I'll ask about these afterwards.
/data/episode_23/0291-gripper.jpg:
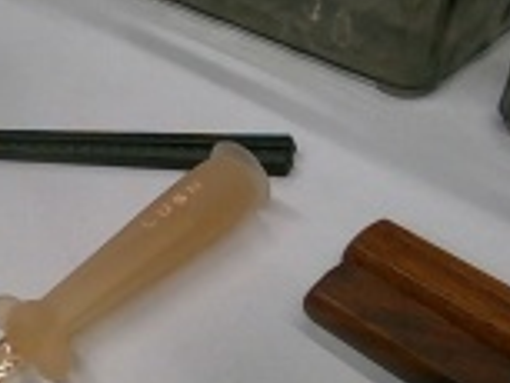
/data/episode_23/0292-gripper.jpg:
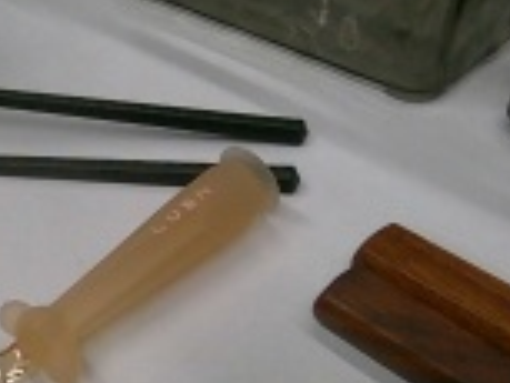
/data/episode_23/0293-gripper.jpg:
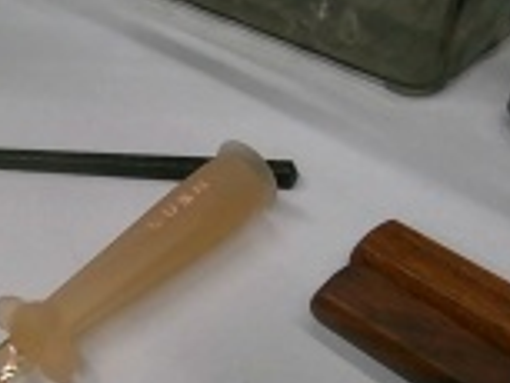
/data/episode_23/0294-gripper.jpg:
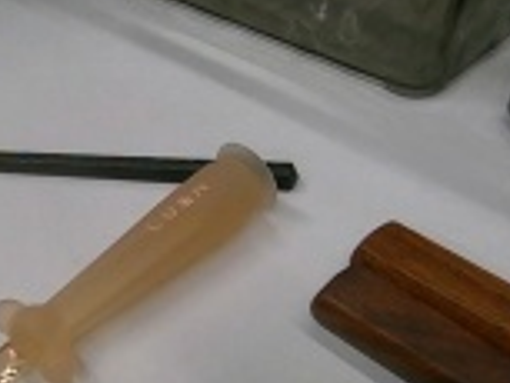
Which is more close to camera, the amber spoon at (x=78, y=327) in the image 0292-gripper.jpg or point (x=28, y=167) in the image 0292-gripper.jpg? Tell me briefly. The amber spoon at (x=78, y=327) in the image 0292-gripper.jpg.
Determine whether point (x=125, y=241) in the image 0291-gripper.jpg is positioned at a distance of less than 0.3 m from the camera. yes
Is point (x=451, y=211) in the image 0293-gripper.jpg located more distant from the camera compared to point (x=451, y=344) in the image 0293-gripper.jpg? yes
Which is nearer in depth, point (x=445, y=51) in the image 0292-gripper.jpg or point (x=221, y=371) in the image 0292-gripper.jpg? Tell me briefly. The nearer one is point (x=221, y=371) in the image 0292-gripper.jpg.
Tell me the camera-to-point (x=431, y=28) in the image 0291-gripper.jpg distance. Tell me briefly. 0.230 m, roughly.
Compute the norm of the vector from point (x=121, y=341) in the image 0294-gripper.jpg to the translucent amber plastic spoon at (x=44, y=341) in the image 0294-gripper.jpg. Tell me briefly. Estimated: 0.019 m.
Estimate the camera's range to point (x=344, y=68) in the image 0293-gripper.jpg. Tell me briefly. 0.252 m, roughly.
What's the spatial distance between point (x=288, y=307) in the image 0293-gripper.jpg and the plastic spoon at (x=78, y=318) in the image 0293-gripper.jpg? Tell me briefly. About 0.050 m, straight-line.
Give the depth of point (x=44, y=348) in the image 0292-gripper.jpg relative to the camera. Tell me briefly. That's 0.163 m.
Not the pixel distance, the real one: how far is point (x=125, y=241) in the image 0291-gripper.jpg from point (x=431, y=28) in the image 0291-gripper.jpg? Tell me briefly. Somewhere around 0.111 m.
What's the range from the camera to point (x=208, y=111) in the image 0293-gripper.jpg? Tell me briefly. Close to 0.237 m.
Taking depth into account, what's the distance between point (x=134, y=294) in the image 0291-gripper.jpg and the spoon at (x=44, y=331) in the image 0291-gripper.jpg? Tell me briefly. I get 0.025 m.
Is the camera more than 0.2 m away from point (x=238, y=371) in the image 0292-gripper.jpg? no
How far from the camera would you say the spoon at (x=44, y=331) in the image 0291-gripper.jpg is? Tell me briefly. That's 0.164 m.
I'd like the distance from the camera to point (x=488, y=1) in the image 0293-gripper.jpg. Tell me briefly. About 0.236 m.
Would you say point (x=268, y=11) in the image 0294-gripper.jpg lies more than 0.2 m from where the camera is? yes
